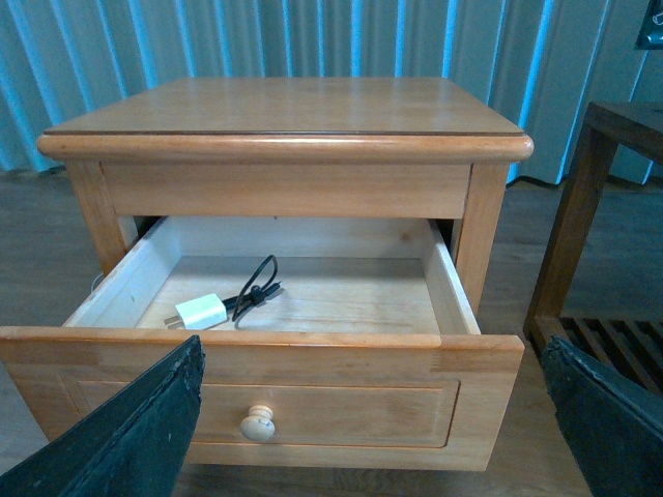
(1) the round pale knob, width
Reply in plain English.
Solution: Just about 24 mm.
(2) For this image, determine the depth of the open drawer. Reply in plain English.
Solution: Close to 300 mm.
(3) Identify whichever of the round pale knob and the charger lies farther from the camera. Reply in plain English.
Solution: Probably the charger.
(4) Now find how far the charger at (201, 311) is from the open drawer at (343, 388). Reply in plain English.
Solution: Approximately 210 mm.
